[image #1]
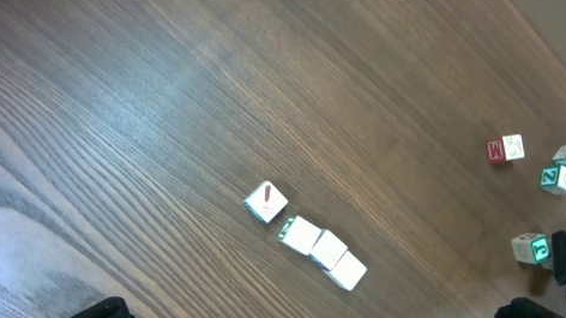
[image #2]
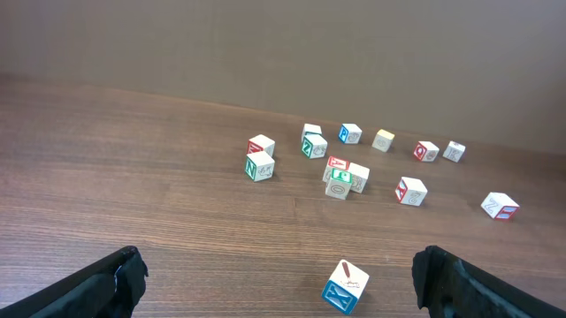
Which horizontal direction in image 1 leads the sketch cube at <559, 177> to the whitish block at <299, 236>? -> left
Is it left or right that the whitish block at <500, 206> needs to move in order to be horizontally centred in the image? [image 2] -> left
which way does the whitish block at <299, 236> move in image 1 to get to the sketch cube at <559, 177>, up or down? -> up
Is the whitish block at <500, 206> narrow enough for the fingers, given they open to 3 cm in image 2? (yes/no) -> No
